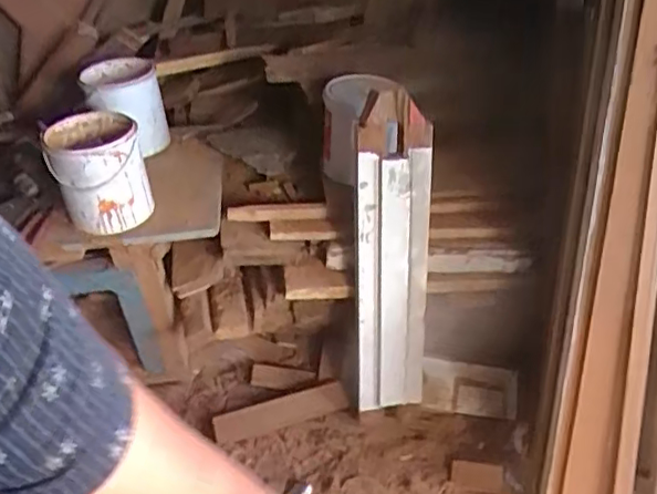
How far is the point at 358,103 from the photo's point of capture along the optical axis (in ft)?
4.53

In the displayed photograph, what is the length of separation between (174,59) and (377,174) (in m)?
0.78

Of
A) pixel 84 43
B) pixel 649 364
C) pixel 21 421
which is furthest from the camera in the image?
pixel 84 43

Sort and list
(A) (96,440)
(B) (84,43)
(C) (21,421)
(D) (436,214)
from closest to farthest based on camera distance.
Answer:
1. (C) (21,421)
2. (A) (96,440)
3. (D) (436,214)
4. (B) (84,43)

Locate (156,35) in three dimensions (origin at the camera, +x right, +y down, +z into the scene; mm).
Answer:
(-461, -564, 1774)

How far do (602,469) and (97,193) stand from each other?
1194 mm

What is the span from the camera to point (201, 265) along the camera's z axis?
148.6cm

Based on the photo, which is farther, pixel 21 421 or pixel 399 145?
pixel 399 145

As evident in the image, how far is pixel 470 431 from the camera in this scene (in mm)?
1623

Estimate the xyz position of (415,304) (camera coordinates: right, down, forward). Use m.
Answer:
(0.190, 0.124, 1.446)

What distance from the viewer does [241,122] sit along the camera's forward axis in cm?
167.3

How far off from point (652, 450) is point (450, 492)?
0.45 m

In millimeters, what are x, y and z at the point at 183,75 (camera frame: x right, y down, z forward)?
(-405, -476, 1846)

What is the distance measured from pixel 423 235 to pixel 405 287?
0.12 metres

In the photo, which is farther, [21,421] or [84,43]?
[84,43]

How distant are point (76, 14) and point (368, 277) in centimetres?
101.7

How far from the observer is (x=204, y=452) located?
400 mm

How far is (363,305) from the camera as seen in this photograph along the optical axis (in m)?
1.46

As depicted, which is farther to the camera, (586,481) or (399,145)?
(586,481)

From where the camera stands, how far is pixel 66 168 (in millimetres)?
1259

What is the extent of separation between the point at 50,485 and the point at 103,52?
165.5cm

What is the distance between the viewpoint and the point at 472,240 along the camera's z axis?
1.49m

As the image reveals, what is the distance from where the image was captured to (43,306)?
290 millimetres
